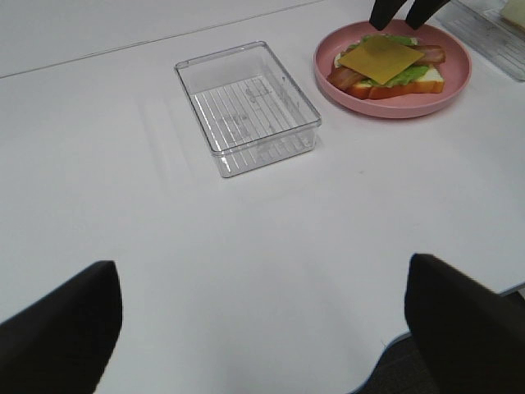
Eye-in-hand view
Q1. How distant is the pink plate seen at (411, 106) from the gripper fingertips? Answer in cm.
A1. Around 44.1 centimetres to the pink plate seen at (411, 106).

